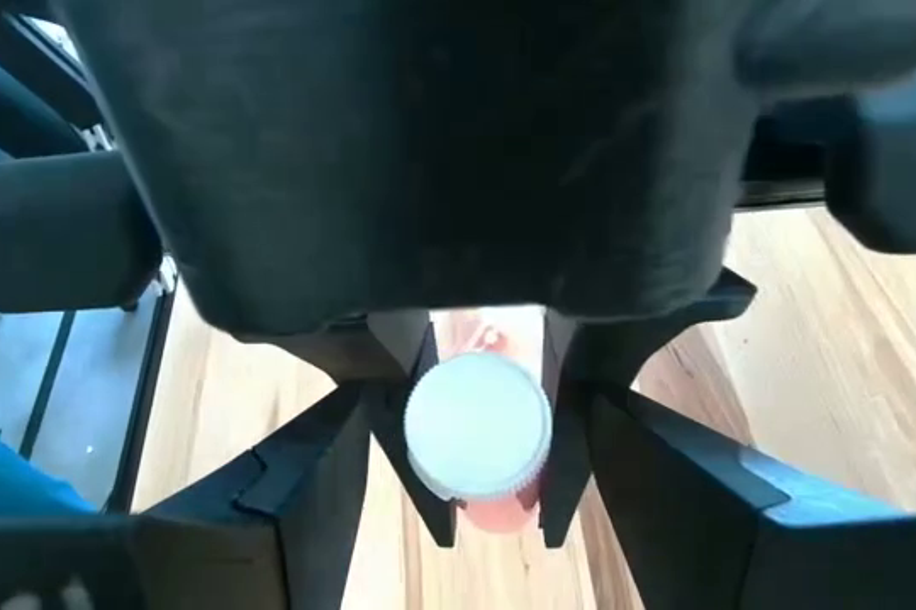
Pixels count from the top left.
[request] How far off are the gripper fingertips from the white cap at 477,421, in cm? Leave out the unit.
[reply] 1.7
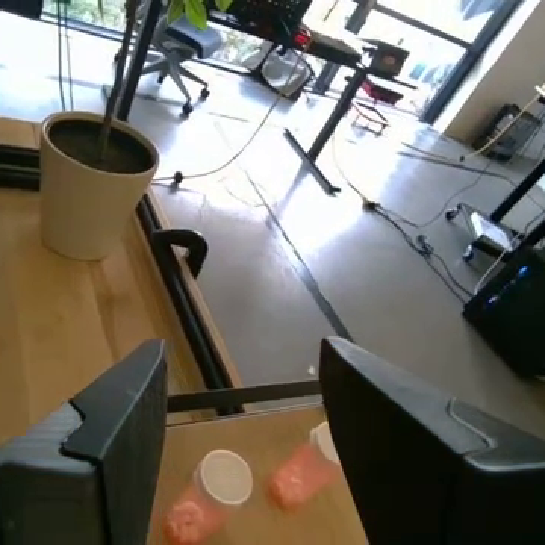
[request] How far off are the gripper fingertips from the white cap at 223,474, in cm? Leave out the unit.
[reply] 14.1
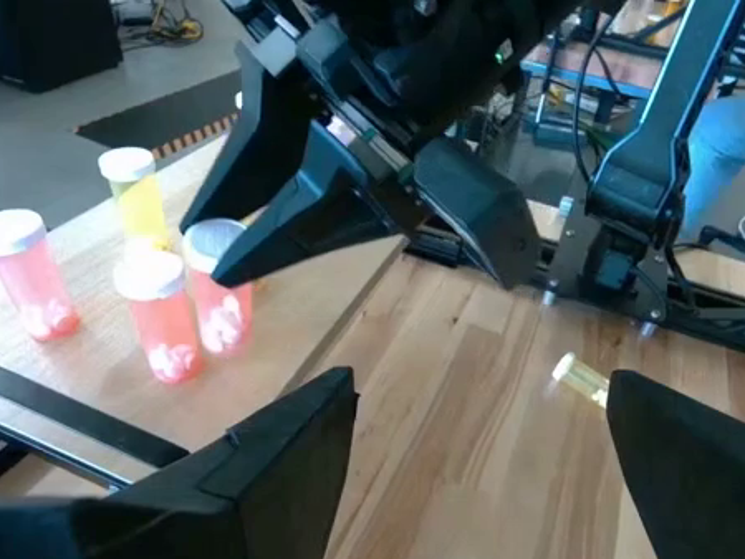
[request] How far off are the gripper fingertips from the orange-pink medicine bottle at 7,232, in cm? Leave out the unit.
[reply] 24.6
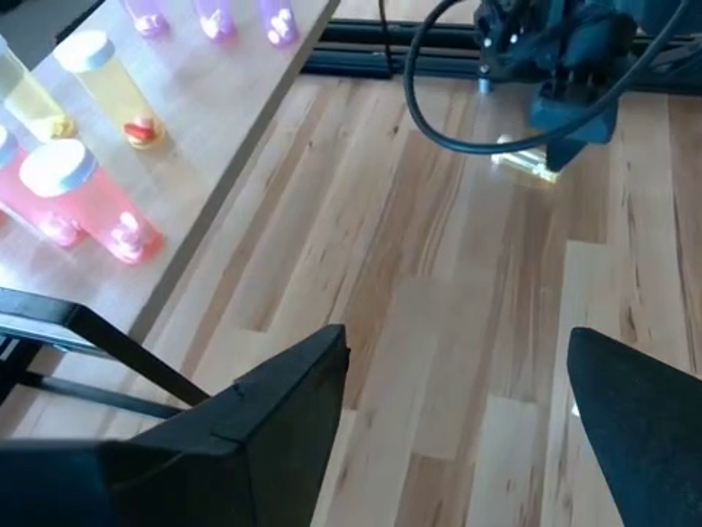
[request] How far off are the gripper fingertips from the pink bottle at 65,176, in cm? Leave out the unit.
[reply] 18.8
